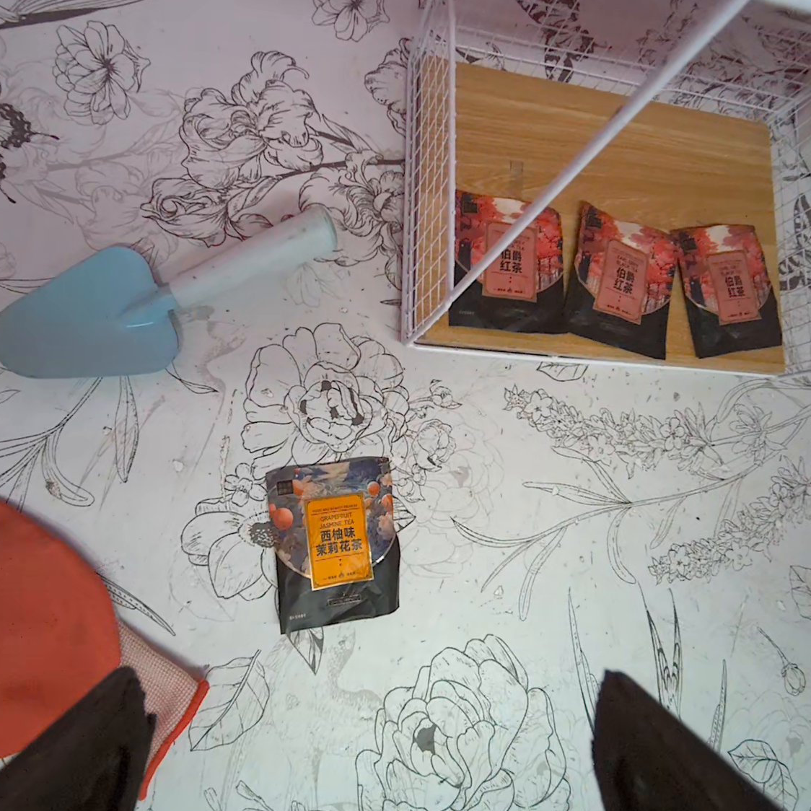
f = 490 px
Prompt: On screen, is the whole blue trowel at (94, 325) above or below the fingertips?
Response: above

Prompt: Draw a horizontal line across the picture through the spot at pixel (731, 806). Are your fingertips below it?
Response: no

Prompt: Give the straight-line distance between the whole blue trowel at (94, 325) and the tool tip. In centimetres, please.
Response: 26.7

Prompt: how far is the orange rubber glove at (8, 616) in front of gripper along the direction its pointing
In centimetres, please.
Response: 12.3

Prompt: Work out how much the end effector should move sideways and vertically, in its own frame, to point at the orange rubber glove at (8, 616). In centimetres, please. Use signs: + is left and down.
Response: (+19.2, +11.2)

